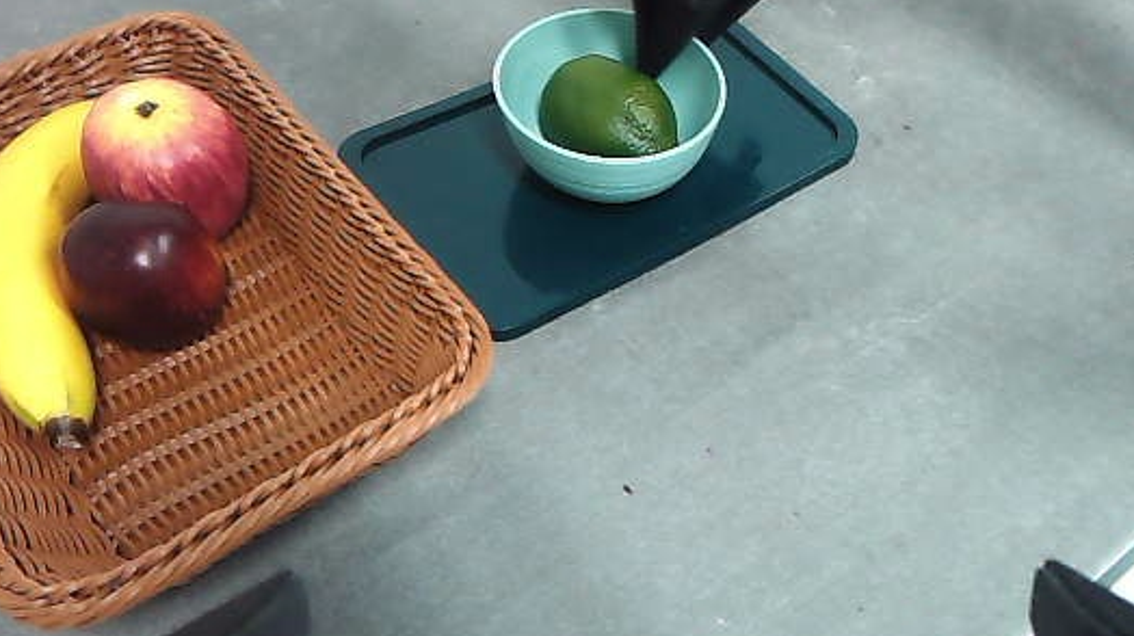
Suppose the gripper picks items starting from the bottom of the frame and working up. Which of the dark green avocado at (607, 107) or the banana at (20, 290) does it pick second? the dark green avocado
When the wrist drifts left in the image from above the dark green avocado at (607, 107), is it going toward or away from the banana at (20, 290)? toward
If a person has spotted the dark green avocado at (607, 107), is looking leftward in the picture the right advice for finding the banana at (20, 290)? yes
